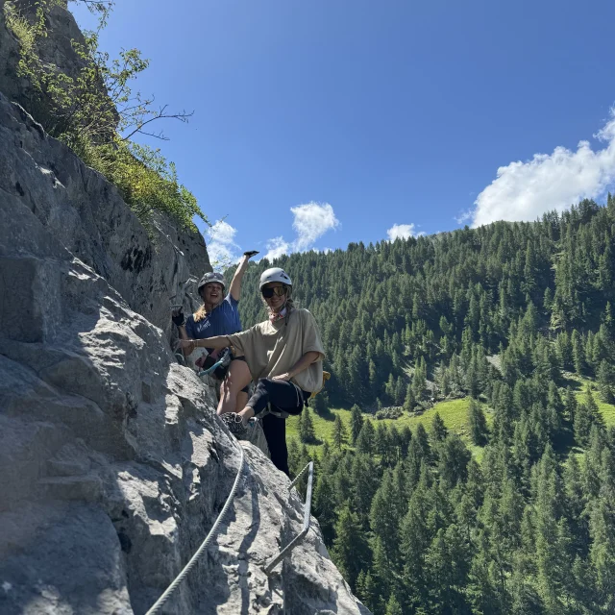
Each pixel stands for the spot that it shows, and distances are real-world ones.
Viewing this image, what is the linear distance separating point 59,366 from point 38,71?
24.5 feet

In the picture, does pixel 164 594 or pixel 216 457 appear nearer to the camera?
pixel 164 594

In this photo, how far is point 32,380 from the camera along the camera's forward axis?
3342mm

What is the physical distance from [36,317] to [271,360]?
133 inches

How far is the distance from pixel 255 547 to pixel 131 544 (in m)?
1.32

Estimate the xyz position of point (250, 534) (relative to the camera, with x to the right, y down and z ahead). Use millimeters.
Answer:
(-521, 2071, 4191)

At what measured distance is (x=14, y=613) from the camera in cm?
220

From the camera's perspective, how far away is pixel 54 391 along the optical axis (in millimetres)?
3398

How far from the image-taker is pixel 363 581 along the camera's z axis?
241ft

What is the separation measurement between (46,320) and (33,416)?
937 millimetres

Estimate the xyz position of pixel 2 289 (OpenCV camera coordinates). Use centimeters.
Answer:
(-243, -14, 367)

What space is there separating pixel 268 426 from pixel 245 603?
3.20m

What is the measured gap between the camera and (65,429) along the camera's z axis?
3312mm

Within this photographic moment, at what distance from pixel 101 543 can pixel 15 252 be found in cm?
258

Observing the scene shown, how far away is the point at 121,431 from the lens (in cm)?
366

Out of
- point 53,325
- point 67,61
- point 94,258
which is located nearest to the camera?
point 53,325

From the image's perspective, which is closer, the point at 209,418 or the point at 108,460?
the point at 108,460

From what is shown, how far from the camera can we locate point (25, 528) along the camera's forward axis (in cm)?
265

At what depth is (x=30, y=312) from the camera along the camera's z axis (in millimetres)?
3693

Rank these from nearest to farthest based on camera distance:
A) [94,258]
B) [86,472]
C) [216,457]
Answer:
[86,472], [216,457], [94,258]

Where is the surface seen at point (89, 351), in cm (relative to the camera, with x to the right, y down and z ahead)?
(-188, 38, 397)

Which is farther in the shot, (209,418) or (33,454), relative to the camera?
(209,418)

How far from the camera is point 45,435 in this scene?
123 inches
